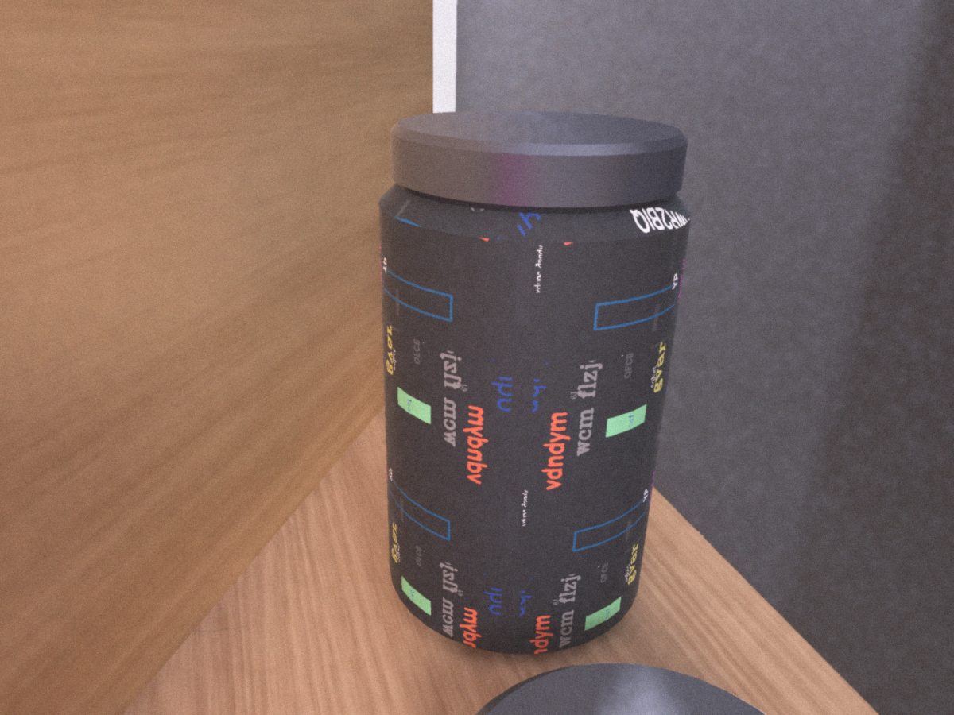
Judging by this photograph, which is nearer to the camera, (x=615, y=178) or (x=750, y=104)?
(x=615, y=178)

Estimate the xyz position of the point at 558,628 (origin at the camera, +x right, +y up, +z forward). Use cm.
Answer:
(2.3, -7.6, 20.6)

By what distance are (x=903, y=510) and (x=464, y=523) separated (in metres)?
0.199

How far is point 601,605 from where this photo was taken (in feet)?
0.690

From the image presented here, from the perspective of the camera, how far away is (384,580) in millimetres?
244

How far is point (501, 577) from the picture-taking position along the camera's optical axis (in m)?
0.198

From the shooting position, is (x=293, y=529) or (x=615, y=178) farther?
(x=293, y=529)

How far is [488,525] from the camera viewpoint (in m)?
0.192

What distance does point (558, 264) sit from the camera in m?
0.163

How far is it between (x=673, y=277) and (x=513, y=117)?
0.065 meters

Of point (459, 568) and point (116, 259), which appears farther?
point (459, 568)

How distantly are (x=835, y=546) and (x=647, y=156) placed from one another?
24.4 centimetres

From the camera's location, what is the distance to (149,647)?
202 mm

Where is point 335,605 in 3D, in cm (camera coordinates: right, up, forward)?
(-4.5, -7.8, 23.3)

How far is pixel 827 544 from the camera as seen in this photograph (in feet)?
1.096

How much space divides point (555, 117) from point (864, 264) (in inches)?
6.51

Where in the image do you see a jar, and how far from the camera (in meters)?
(526,365), 0.172 meters

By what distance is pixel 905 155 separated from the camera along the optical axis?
0.900 ft
